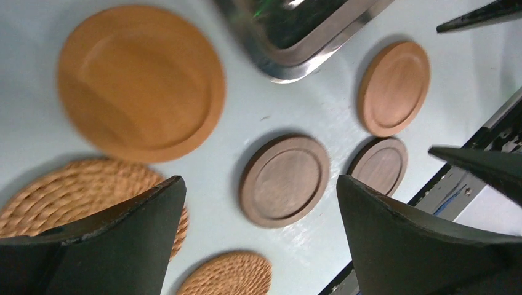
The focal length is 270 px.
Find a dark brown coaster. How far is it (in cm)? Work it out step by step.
Location: (287, 170)
Endpoints: (255, 223), (312, 139)
Size in pixels = sqrt((312 - 255)^2 + (223 - 139)^2) = 102 px
True size ≈ 8.7 cm
Distance = focal length * true size / size in pixels = 270 * 8.7 / 102 = 23.0 cm
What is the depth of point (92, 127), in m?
0.147
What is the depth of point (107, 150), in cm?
15.5
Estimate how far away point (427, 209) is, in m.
0.376
